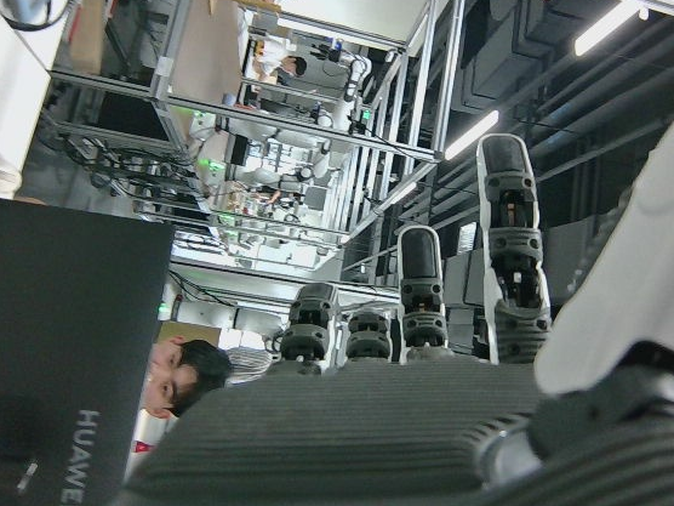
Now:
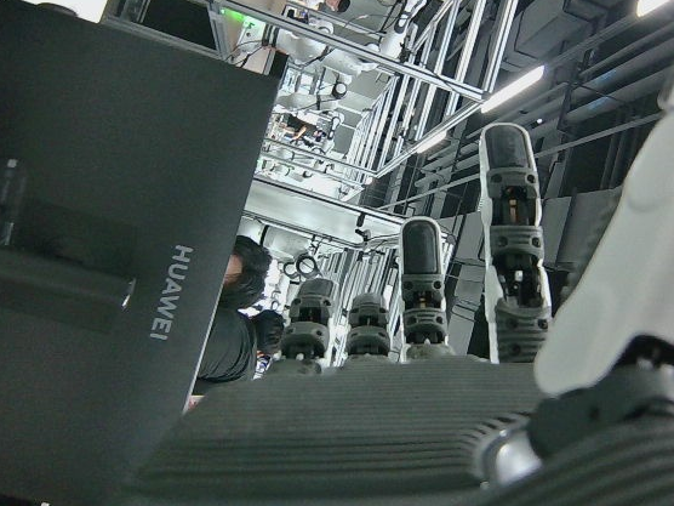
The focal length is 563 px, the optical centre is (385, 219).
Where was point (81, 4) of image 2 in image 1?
[3, 145]
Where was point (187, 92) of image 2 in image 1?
[79, 254]
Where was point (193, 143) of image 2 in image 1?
[89, 304]
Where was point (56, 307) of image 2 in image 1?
out of view
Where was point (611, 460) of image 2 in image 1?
on the gripper
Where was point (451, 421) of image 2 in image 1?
on the gripper
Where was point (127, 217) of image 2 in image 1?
[28, 390]
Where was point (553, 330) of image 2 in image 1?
on the gripper
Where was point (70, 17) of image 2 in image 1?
out of view
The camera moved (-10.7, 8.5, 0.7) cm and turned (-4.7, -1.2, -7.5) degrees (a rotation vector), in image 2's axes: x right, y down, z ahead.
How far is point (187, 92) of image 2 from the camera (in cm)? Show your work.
Same point in image 1: (79, 254)
Lens distortion: small
With the camera's turn undone = (79, 254) rotated by (4.7, 1.2, 7.5) degrees = (95, 169)
Shift in x = 95 - 187 = -92 px
Pixels from centre = 95 - 385 = -290 px
Depth = (focal length × move right - pixels from centre × move ahead) / shift = (563 × (-10.7) - (-290) × 0.7) / (-92) = (-6024.1 - (-203)) / (-92) = -5821.1 / (-92) = 63.3 cm
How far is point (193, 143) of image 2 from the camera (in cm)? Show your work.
Same point in image 1: (89, 304)
Lens distortion: small
With the camera's turn undone = (89, 304) rotated by (4.7, 1.2, 7.5) degrees = (100, 219)
Shift in x = 100 - 193 = -93 px
Pixels from centre = 100 - 385 = -285 px
Depth = (focal length × move right - pixels from centre × move ahead) / shift = (563 × (-10.7) - (-285) × 0.7) / (-93) = (-6024.1 - (-199.5)) / (-93) = -5824.6 / (-93) = 62.6 cm
